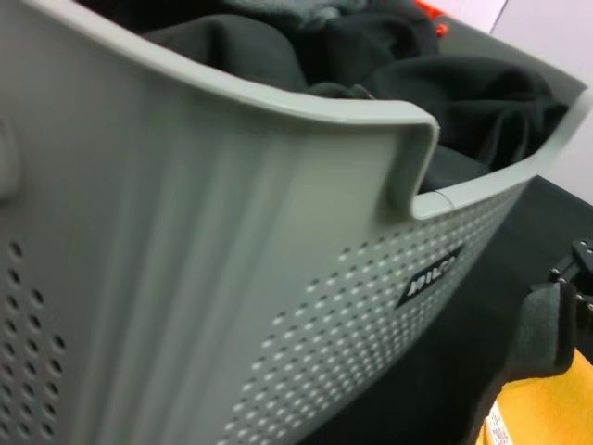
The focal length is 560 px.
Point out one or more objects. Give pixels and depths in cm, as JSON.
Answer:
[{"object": "box wall", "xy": [186, 278], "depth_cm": 13.7}]

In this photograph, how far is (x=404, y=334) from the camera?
30.0 centimetres

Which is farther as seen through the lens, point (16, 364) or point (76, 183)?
point (16, 364)

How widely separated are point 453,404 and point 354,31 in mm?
232

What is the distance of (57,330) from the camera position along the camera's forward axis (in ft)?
0.53

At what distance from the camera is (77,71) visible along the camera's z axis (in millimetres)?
120

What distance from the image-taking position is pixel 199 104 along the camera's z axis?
11.2cm

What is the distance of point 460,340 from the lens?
40.3 cm

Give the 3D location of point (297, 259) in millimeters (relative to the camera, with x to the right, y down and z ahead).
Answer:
(2, 9, 156)

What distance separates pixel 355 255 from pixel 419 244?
0.05 metres

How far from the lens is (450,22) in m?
0.41

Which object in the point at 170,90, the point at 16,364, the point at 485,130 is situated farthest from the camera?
the point at 485,130

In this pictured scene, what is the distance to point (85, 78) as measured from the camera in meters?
0.12

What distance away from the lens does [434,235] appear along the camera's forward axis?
0.23 m

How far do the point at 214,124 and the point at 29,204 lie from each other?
0.06m

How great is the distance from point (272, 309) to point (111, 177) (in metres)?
0.06

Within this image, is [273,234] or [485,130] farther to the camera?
[485,130]

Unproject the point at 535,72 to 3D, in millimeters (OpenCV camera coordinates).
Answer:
(146, -91, 340)
